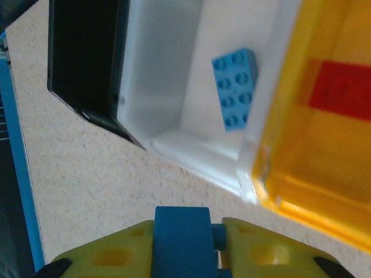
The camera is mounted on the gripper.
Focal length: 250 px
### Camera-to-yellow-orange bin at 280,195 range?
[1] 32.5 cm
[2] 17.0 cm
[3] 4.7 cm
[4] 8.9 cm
[2]

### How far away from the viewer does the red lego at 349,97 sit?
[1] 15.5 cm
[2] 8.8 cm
[1]

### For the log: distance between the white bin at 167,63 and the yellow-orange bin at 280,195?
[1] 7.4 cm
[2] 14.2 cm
[2]

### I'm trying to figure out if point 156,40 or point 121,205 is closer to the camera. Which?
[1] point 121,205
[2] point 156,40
[2]

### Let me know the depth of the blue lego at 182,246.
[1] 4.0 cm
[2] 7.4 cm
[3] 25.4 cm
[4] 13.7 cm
[2]

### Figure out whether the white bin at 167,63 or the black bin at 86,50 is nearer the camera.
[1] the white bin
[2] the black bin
[1]

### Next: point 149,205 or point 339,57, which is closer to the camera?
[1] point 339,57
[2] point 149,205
[1]

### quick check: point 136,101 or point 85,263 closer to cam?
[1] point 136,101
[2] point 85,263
[2]

